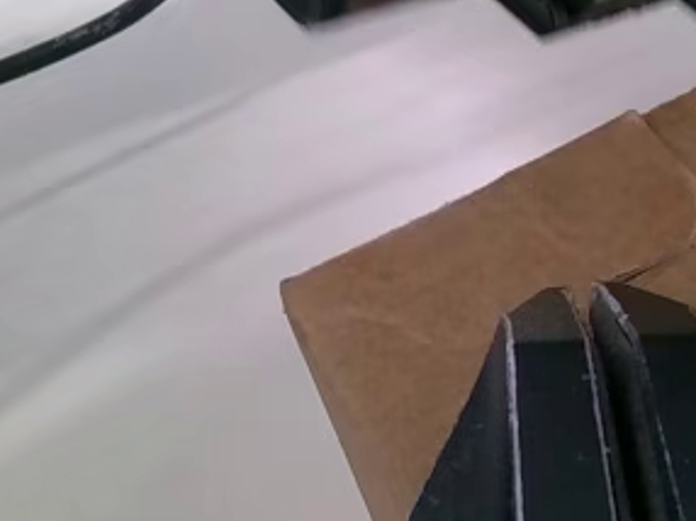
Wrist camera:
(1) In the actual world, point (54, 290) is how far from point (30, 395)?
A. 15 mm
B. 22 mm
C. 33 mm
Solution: C.
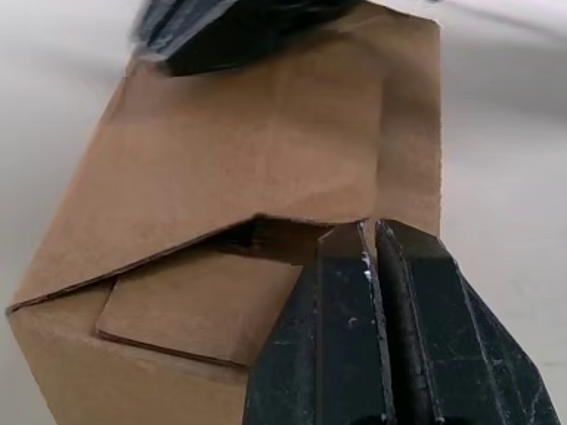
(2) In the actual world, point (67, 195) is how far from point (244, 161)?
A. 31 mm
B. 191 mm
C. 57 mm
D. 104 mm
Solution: A.
